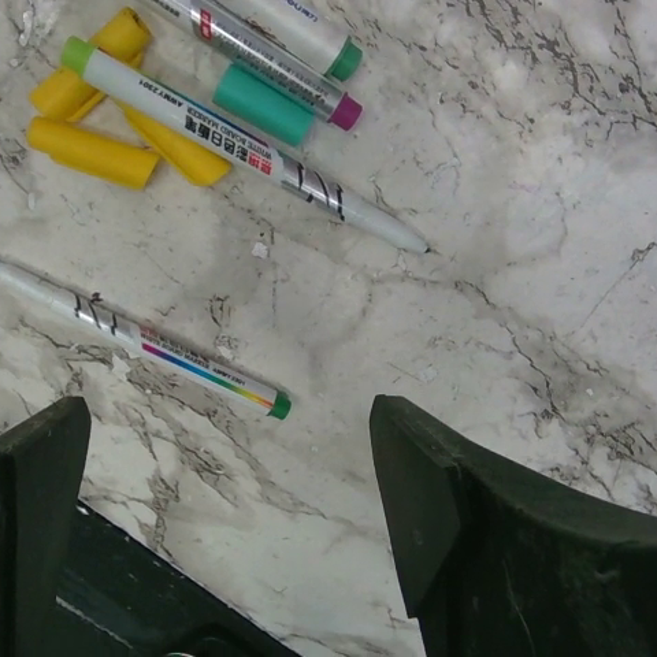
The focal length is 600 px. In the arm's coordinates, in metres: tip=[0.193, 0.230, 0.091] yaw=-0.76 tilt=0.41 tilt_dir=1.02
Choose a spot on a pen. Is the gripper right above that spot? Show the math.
Pen: pixel (73, 307)
Spot straight below the gripper: (256, 283)
Error right in the image ≈ -0.068 m
Error up in the image ≈ -0.008 m
Image right, in the arm's axes = (cos(yaw), sin(yaw)) = (cos(-0.76), sin(-0.76)) = (0.725, -0.689)
Image up, in the arm's axes = (-sin(yaw), cos(yaw)) = (0.689, 0.725)
Move = error right × image right + error up × image up = -0.068 × (0.725, -0.689) + (-0.008) × (0.689, 0.725) = (-0.055, 0.041) m
Target = tip + move = (0.193, 0.230) + (-0.055, 0.041) = (0.138, 0.271) m
Distance to move = √((-0.055)² + 0.041²) = 0.069 m
Lined up (within 0.02 m)? 0.069 ≥ 0.02, so no
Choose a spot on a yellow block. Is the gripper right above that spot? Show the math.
Yellow block: pixel (122, 163)
Spot straight below the gripper: (256, 283)
Error right in the image ≈ -0.042 m
Error up in the image ≈ 0.046 m
Image right, in the arm's axes = (cos(yaw), sin(yaw)) = (cos(-0.76), sin(-0.76)) = (0.725, -0.689)
Image up, in the arm's axes = (-sin(yaw), cos(yaw)) = (0.689, 0.725)
Move = error right × image right + error up × image up = -0.042 × (0.725, -0.689) + 0.046 × (0.689, 0.725) = (0.001, 0.062) m
Target = tip + move = (0.193, 0.230) + (0.001, 0.062) = (0.194, 0.292) m
Distance to move = √(0.001² + 0.062²) = 0.062 m
Lined up (within 0.02 m)? 0.062 ≥ 0.02, so no
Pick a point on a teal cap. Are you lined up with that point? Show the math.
Teal cap: pixel (247, 96)
Spot straight below the gripper: (256, 283)
Error right in the image ≈ -0.001 m
Error up in the image ≈ 0.065 m
Image right, in the arm's axes = (cos(yaw), sin(yaw)) = (cos(-0.76), sin(-0.76)) = (0.725, -0.689)
Image up, in the arm's axes = (-sin(yaw), cos(yaw)) = (0.689, 0.725)
Move = error right × image right + error up × image up = -0.001 × (0.725, -0.689) + 0.065 × (0.689, 0.725) = (0.044, 0.048) m
Target = tip + move = (0.193, 0.230) + (0.044, 0.048) = (0.237, 0.278) m
Distance to move = √(0.044² + 0.048²) = 0.065 m
Lined up (within 0.02 m)? 0.065 ≥ 0.02, so no
